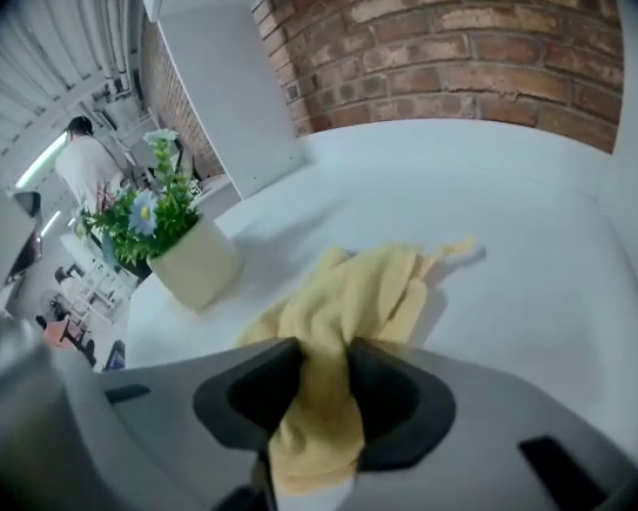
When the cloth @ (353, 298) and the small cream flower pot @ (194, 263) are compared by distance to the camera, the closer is the cloth.
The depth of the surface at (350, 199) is 26.5 cm.
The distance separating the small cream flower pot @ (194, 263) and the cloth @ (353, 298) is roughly 16.3 cm.
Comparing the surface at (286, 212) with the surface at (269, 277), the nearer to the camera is the surface at (269, 277).
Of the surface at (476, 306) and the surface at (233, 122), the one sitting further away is the surface at (233, 122).
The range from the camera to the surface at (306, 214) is 27.4 cm.
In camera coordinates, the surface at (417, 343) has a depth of 11.1 cm.
